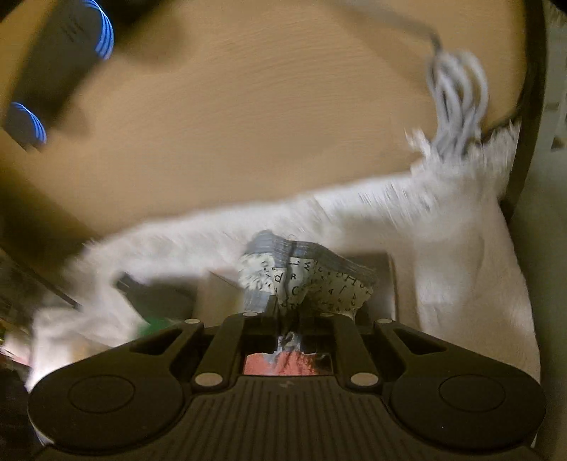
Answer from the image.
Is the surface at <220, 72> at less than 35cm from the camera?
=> yep
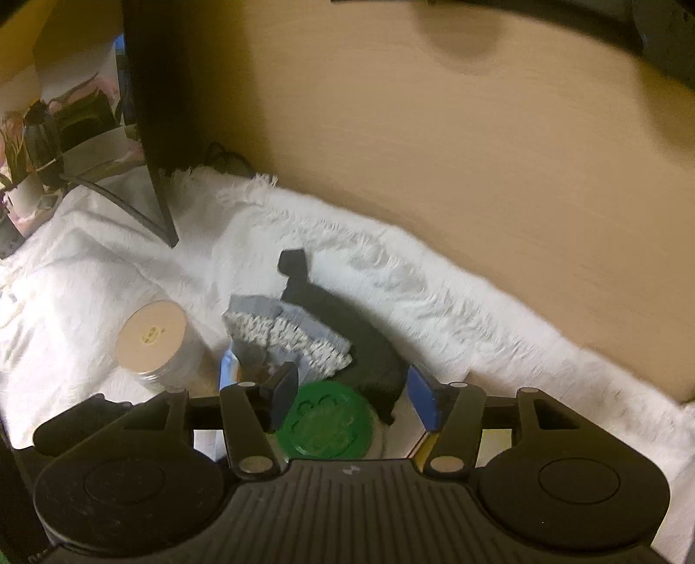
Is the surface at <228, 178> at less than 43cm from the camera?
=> yep
